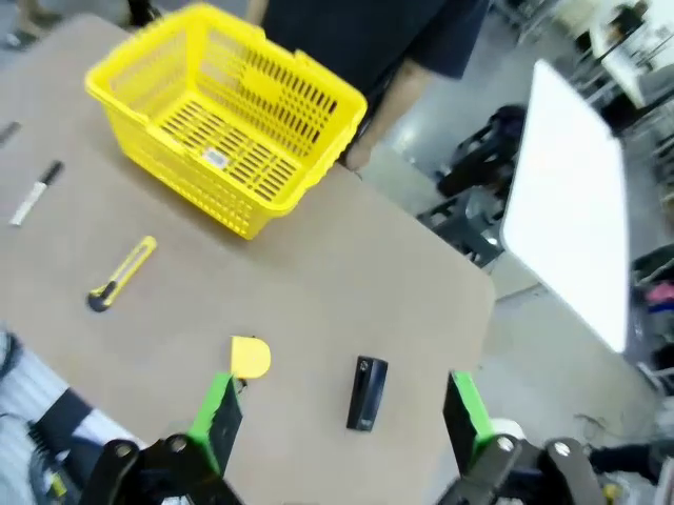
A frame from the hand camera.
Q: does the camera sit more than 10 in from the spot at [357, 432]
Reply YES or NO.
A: YES.
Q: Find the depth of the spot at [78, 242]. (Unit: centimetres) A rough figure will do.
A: 50 cm.
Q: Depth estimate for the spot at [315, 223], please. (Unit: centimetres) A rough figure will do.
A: 66 cm.
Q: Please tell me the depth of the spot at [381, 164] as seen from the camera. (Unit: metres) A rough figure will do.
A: 2.02 m.
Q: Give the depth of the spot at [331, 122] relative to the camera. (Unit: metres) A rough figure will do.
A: 0.58 m.
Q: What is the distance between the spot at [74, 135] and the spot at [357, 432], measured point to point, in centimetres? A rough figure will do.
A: 71 cm.
